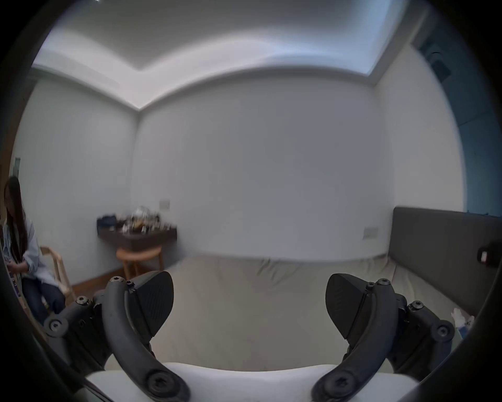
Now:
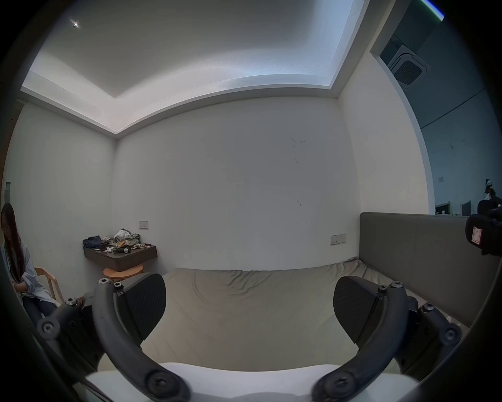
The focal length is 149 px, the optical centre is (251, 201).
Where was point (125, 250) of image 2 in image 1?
[143, 230]
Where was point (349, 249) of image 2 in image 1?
[379, 244]
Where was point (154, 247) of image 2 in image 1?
[175, 229]
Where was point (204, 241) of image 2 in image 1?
[231, 224]
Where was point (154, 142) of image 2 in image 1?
[180, 118]
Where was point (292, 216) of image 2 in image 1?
[329, 204]
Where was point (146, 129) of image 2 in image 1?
[171, 106]
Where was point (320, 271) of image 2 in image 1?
[351, 265]
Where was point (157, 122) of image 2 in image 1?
[184, 98]
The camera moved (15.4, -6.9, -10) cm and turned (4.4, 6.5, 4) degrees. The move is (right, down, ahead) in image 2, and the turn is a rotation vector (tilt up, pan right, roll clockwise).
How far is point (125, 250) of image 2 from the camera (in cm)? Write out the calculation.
Same point in image 1: (143, 230)
Lens distortion: too large to triangulate
Estimated depth ≈ 109.9 cm
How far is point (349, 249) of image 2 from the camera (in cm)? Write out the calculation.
Same point in image 1: (379, 244)
Lens distortion: too large to triangulate
Estimated depth ≈ 127.4 cm
